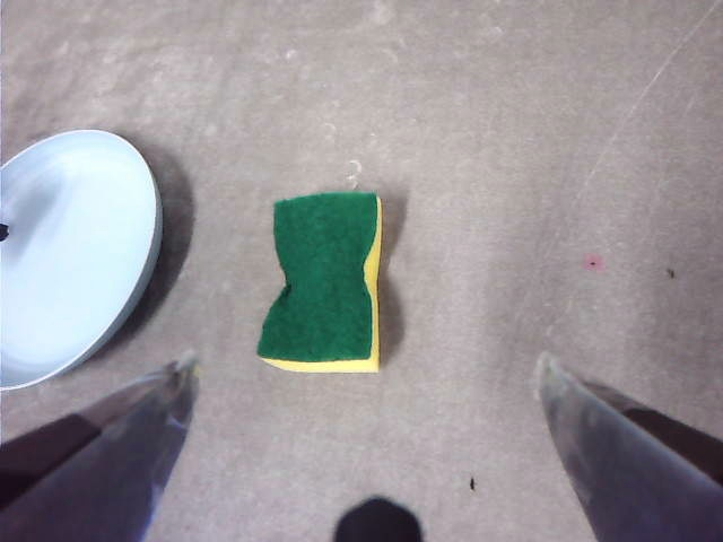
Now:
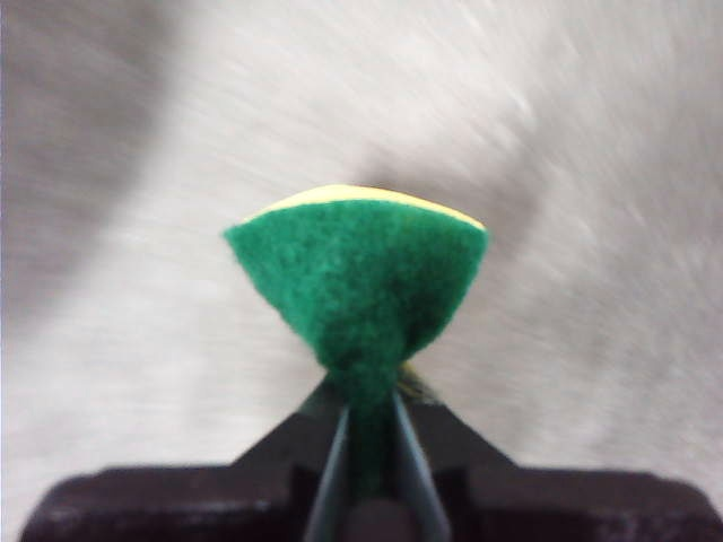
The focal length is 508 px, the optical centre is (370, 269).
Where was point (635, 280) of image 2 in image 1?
[416, 221]
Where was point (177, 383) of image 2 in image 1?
[211, 336]
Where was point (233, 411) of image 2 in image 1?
[239, 342]
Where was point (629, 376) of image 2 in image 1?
[423, 264]
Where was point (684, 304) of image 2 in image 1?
[441, 224]
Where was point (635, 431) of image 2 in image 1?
[432, 289]
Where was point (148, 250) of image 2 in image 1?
[191, 278]
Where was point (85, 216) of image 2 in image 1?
[161, 271]
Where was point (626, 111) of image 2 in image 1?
[395, 152]
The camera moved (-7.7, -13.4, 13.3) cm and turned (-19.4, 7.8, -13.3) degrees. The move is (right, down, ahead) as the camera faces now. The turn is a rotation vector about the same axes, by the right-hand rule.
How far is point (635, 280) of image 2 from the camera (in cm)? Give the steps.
In image 1: (416, 221)
Lens distortion: small
Corrected for the turn = (416, 221) rotated by (19.4, -7.8, 13.3) degrees = (380, 42)
Shift in x = 380 − 635 = -255 px
Pixels from centre = 380 − 370 = 10 px
Depth = (focal length × move right − pixels from centre × move ahead) / shift = (508 × (-7.7) − 10 × 13.3) / (-255) = (-3911.6 − 133) / (-255) = -4044.6 / (-255) = 15.9 cm
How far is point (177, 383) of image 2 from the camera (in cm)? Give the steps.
In image 1: (211, 336)
Lens distortion: small
Corrected for the turn = (211, 336) rotated by (19.4, -7.8, 13.3) degrees = (134, 111)
Shift in y = 111 − 383 = -272 px
Pixels from centre = 111 − 269 = -158 px
Depth = (focal length × move down − pixels from centre × move ahead) / shift = (508 × (-13.4) − (-158) × 13.3) / (-272) = (-6807.2 − (-2101.4)) / (-272) = -4705.8 / (-272) = 17.3 cm
